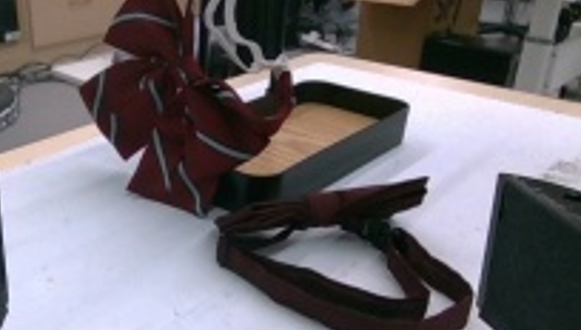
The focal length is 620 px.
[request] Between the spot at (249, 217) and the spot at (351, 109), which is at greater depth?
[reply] The more distant is the spot at (351, 109).
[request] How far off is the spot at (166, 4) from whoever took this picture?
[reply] Maybe 14.3 inches.
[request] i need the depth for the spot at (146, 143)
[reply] Looks like 15.7 inches.
